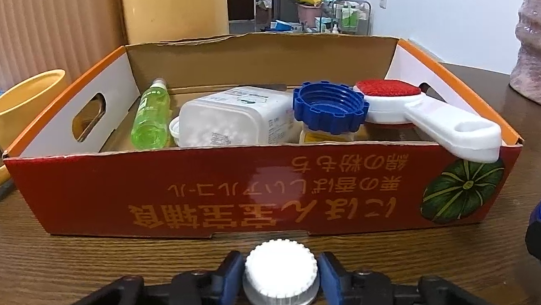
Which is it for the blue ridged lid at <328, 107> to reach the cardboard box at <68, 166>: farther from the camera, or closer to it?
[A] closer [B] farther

A

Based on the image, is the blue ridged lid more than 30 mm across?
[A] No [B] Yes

B

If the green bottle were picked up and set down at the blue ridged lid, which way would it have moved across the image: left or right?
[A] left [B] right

B

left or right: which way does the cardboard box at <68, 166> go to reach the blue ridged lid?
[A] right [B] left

A

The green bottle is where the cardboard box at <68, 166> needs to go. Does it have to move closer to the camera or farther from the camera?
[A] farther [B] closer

A

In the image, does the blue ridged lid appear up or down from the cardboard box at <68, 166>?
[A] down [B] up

B

